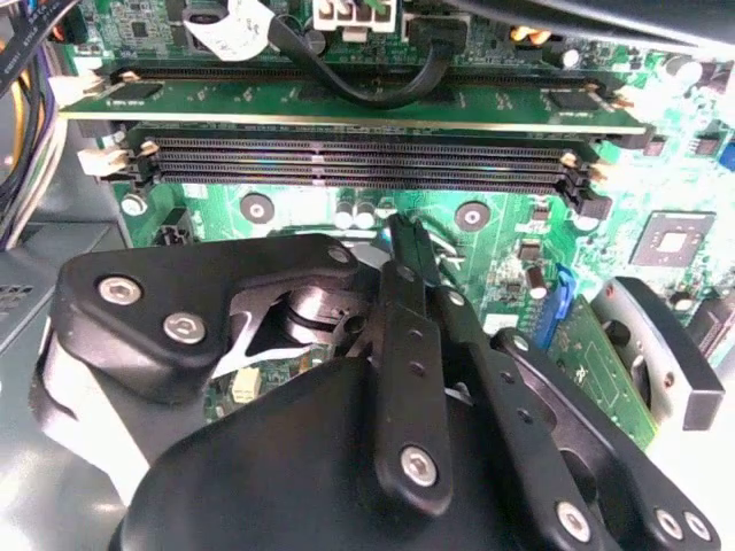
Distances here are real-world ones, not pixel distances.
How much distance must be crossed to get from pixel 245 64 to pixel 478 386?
10.6cm

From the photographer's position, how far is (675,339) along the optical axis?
0.396 ft

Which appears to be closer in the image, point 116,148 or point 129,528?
point 129,528

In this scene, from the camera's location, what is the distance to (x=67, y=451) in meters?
0.152

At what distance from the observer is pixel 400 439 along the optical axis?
0.216ft

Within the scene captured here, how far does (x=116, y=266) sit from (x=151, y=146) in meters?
0.080

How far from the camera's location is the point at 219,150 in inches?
5.61

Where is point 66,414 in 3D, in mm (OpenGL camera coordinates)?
(-49, -23, -74)

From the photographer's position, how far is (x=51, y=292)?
0.145 metres

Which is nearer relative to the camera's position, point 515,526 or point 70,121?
point 515,526

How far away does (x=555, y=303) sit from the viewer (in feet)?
0.550

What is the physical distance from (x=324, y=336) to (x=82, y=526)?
0.127 metres

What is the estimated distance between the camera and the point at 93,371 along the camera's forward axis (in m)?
0.068

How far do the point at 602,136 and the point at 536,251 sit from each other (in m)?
0.052

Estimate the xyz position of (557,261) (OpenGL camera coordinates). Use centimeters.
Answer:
(7.1, 0.4, -16.9)

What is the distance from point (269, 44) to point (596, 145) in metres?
0.101

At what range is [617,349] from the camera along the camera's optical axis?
140 millimetres

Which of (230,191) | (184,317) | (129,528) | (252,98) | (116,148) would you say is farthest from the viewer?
(230,191)

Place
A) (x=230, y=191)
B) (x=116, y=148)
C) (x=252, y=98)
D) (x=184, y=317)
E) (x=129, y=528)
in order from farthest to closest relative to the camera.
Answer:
(x=230, y=191)
(x=116, y=148)
(x=252, y=98)
(x=184, y=317)
(x=129, y=528)

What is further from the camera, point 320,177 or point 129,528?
point 320,177

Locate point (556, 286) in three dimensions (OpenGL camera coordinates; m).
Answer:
(0.071, -0.005, -0.170)

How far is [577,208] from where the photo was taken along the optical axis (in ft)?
0.439

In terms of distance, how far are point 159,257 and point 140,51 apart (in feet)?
0.267
